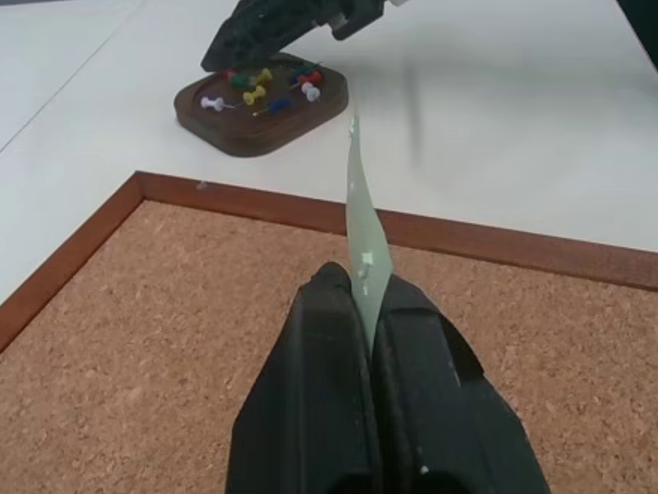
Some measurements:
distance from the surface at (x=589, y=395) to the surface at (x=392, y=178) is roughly 14.2 centimetres
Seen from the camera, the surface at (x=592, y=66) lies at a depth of 35.0 centimetres.
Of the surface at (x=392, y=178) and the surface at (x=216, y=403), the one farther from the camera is the surface at (x=392, y=178).
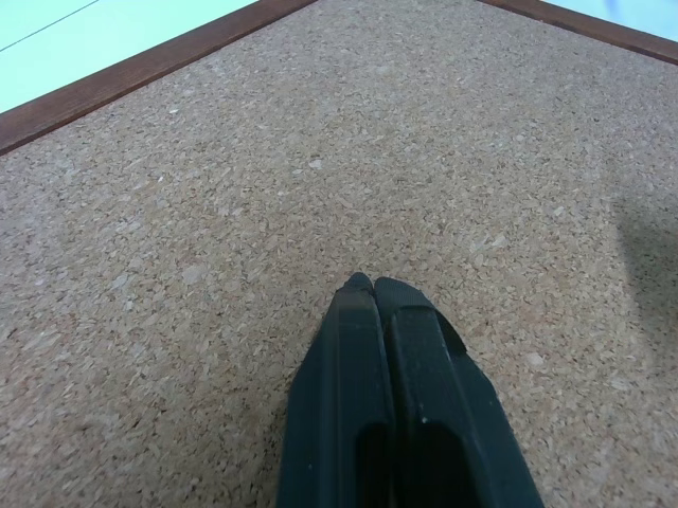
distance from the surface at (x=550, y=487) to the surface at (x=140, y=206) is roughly 12.4 centimetres
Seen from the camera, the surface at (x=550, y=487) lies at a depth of 8.3 centimetres.
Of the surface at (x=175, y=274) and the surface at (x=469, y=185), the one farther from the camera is the surface at (x=469, y=185).
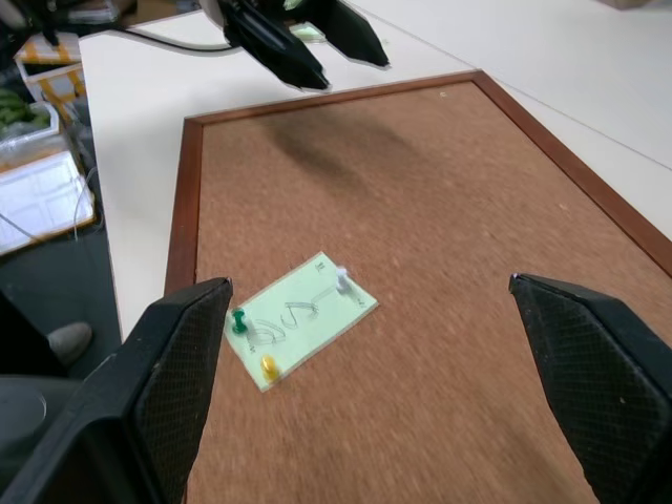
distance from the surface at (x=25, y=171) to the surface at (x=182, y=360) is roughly 179.9 centimetres
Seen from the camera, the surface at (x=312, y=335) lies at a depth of 21.1 centimetres.
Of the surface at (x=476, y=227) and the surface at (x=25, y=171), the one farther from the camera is the surface at (x=25, y=171).
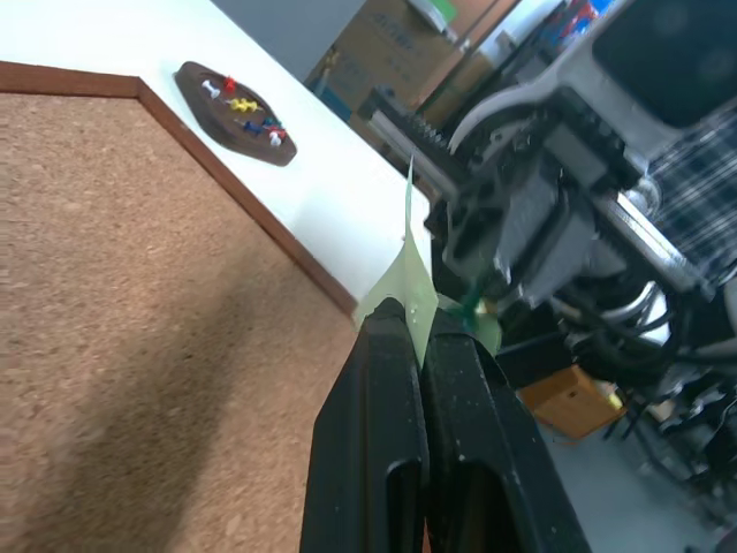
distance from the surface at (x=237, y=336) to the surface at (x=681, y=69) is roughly 18.0 centimetres
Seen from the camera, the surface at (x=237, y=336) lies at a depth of 19.7 centimetres.
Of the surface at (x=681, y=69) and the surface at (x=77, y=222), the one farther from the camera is the surface at (x=77, y=222).
